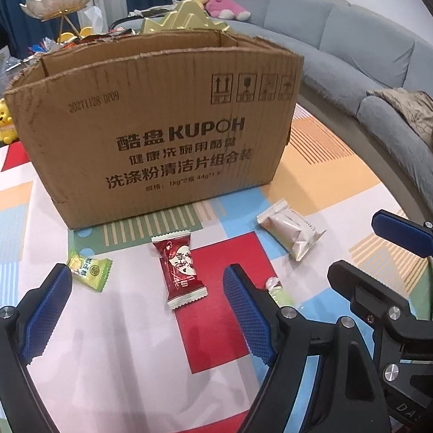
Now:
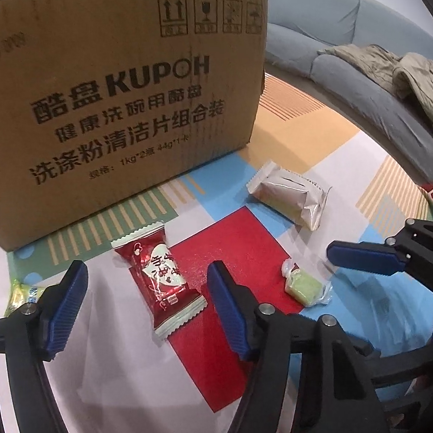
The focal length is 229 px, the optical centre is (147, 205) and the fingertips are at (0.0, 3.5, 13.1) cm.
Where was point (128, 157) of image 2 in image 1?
[175, 180]
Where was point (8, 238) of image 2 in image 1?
[75, 220]
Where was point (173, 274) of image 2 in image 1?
[188, 267]
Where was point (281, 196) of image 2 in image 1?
[280, 230]
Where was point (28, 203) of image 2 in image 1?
[98, 199]
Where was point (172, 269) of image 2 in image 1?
[189, 263]
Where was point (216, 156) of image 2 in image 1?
[242, 188]
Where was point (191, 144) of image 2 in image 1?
[222, 177]
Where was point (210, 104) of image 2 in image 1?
[241, 152]
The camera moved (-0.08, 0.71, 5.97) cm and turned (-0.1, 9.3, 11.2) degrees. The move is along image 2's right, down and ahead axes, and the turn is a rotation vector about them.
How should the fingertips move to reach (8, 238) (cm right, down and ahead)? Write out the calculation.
Match in image 1: (75, 220)
Lens distortion: too large to triangulate
Estimated depth ≈ 13.7 cm
Right of the camera ≈ -9.6 cm
Down from the camera ≈ 2.3 cm
Offset = (right, down, depth) − fingertips = (-9.6, 2.3, 13.7) − (0.0, 3.5, 13.1) = (-9.6, -1.2, 0.6) cm
Would closing now pinch that exact spot? no
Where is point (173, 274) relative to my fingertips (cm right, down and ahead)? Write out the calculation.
Match in image 1: (188, 267)
Lens distortion: small
Without the rotation = (188, 267) rotated by (0.1, -9.3, -11.2) degrees = (162, 260)
Shift in y = 260 − 274 = -14 px
Pixels from centre = 260 − 205 = 55 px
Depth = (focal length × move down − pixels from centre × move ahead) ÷ shift = (229 × 0.71 − 55 × 5.97) ÷ (-14) = (162.59 − 328.35) ÷ (-14) = -165.76 ÷ (-14) = 11.8 cm
Right of the camera ≈ 1.4 cm
Down from the camera ≈ 3.7 cm
Offset = (right, down, depth) − fingertips = (1.4, 3.7, 11.8) − (0.0, 3.5, 13.1) = (1.4, 0.2, -1.3) cm
Would closing now pinch that exact spot? yes
